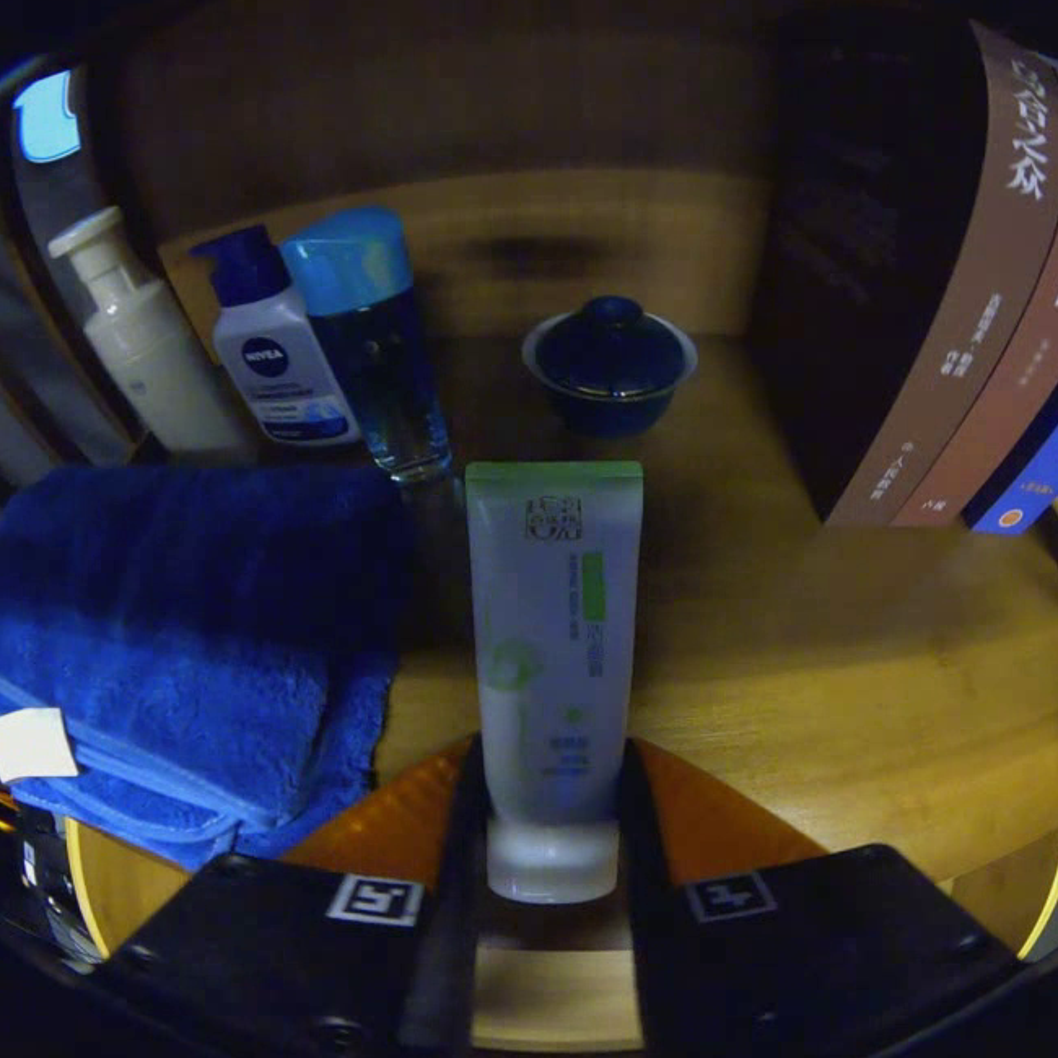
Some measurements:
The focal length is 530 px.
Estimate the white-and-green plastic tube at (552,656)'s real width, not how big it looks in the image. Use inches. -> About 1.3 in
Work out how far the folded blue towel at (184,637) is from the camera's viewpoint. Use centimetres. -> About 12.8 cm
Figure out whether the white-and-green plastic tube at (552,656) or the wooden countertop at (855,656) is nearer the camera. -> The white-and-green plastic tube
